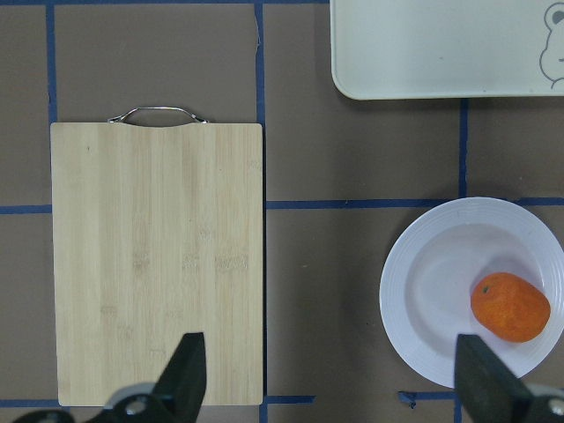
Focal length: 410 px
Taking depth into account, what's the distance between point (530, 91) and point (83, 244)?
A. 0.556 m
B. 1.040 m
A. 0.556 m
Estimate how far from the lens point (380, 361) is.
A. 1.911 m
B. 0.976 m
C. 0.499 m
C. 0.499 m
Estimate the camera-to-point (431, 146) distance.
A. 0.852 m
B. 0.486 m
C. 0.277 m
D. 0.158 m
B. 0.486 m
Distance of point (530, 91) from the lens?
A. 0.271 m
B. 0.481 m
B. 0.481 m
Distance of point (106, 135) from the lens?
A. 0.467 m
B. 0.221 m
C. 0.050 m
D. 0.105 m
A. 0.467 m
